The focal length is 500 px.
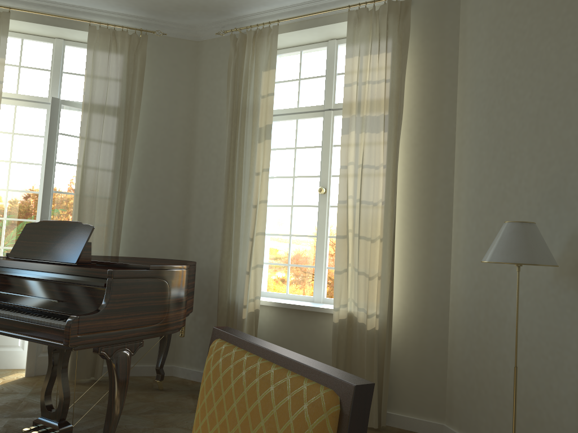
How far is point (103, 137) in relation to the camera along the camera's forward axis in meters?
4.85

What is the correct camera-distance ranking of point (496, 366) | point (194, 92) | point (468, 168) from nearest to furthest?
1. point (496, 366)
2. point (468, 168)
3. point (194, 92)

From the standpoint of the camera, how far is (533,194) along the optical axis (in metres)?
3.06

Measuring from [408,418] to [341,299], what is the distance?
3.40 feet

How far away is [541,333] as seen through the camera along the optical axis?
291cm

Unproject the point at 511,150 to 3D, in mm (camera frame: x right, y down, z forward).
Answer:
(1458, -431, 3278)

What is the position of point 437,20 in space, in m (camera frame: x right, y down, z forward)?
(1.20, -1.59, 4.06)

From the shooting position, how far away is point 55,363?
135 inches

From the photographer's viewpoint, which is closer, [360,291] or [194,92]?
[360,291]

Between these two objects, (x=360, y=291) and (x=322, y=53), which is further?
(x=322, y=53)

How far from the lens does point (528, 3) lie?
324 centimetres

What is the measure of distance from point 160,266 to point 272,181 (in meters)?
2.13

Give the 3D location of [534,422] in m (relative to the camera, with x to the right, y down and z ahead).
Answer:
(1.43, 1.20, 2.92)

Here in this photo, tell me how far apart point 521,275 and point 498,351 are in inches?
21.2

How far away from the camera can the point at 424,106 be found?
4050mm

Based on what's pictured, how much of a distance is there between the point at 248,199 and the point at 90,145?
63.7 inches

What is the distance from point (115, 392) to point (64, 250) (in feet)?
3.19

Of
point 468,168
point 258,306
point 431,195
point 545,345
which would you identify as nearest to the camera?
point 545,345

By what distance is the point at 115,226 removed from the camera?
4.81 meters

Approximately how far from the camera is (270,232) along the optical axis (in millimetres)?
5033

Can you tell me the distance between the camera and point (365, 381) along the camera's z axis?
923 mm

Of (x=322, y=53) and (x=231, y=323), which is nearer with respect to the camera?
(x=231, y=323)

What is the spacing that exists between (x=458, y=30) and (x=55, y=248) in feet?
11.2
